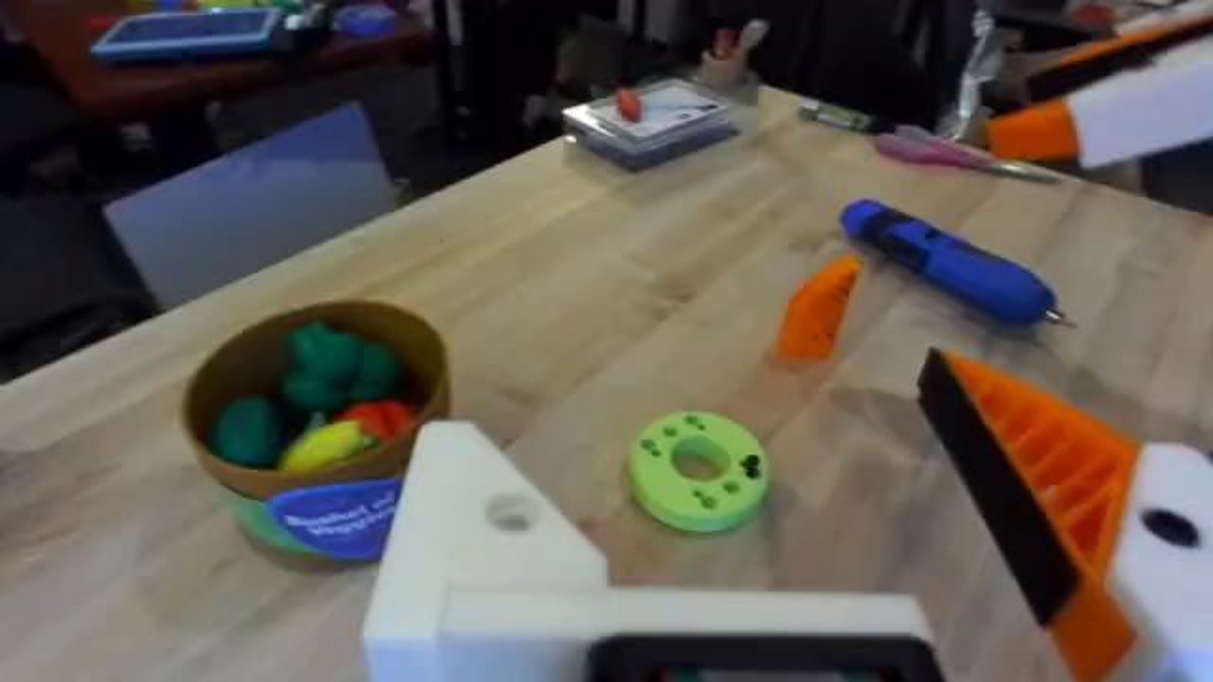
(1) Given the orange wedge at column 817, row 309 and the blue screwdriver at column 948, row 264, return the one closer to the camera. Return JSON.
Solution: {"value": "orange wedge"}
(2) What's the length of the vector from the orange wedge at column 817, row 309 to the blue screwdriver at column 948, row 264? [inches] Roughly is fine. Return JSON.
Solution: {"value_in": 7}
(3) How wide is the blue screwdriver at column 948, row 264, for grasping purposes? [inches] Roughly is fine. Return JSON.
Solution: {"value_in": 2}
